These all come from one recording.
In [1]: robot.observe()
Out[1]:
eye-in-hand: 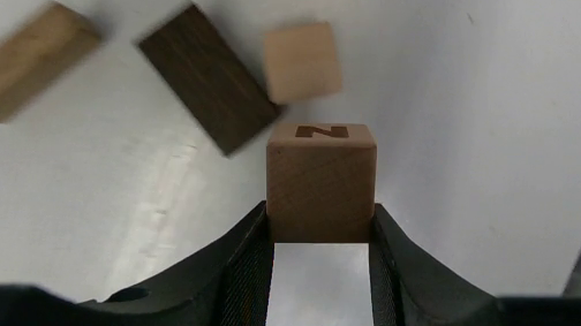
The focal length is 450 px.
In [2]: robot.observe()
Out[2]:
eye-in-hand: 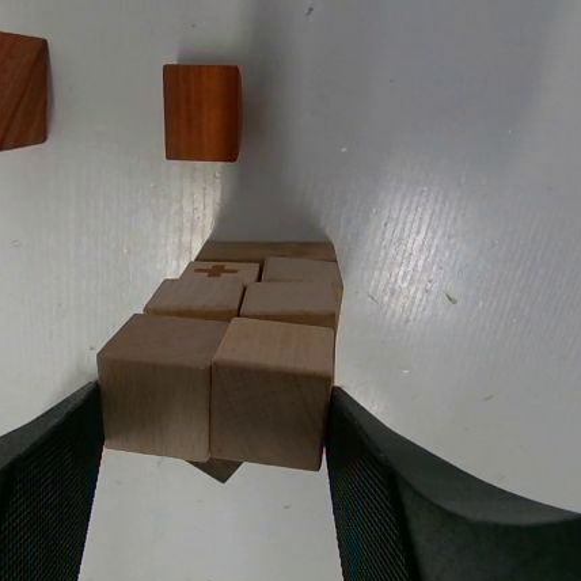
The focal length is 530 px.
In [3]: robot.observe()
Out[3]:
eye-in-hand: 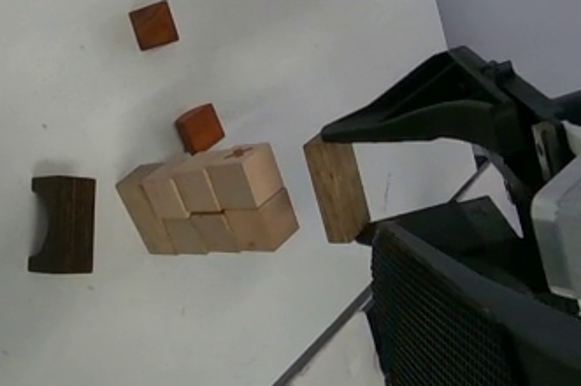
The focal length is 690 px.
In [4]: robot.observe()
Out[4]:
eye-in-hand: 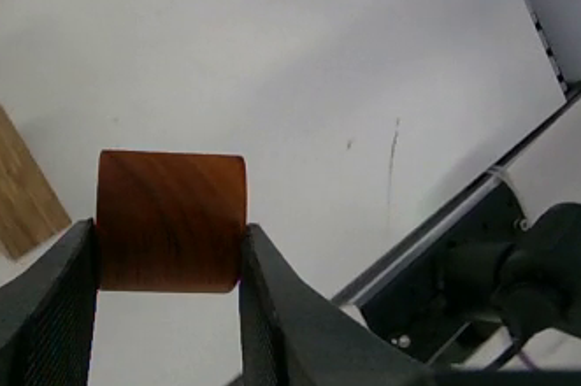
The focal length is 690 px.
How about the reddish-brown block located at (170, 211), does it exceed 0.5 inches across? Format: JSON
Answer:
{"value": true}
